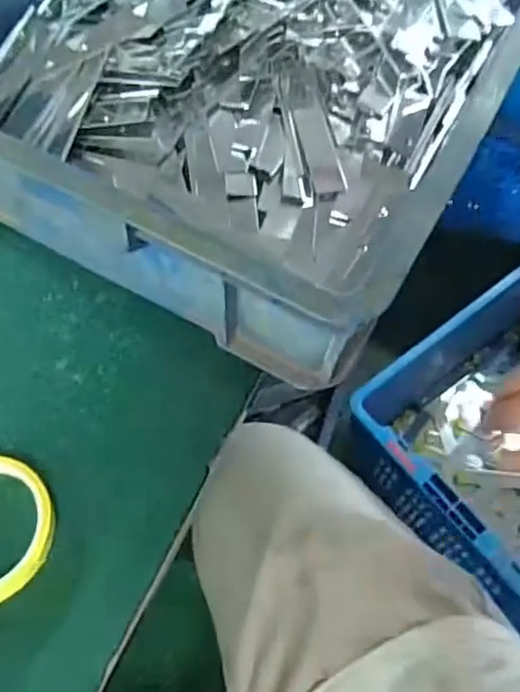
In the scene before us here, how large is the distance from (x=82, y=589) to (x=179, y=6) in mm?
467

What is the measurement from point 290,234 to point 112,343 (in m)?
0.16

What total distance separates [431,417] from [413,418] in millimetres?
34

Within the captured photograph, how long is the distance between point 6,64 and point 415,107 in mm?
349

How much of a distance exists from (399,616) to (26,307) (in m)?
0.36

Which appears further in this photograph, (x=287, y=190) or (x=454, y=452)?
(x=454, y=452)

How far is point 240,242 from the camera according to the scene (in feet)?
1.62

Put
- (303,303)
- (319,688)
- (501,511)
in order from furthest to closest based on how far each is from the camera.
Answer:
(501,511), (319,688), (303,303)

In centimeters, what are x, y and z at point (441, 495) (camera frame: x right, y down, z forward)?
(24.6, 19.9, 86.3)

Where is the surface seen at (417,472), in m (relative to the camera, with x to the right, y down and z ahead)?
(0.220, 0.173, 0.883)

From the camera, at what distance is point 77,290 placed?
478 millimetres

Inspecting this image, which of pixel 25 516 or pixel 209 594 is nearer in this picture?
pixel 25 516

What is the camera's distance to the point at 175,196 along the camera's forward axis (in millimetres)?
508

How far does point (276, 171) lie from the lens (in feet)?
1.70

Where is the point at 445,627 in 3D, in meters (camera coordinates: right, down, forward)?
(0.133, 0.200, 0.462)

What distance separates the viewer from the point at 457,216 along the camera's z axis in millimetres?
1212

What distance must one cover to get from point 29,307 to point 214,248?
200 mm

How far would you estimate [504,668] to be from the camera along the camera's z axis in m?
0.46

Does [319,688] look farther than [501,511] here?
No

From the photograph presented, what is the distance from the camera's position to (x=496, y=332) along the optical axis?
4.071ft

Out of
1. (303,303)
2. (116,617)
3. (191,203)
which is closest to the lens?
(303,303)

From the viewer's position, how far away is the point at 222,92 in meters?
0.54

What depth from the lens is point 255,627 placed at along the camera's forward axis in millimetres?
514
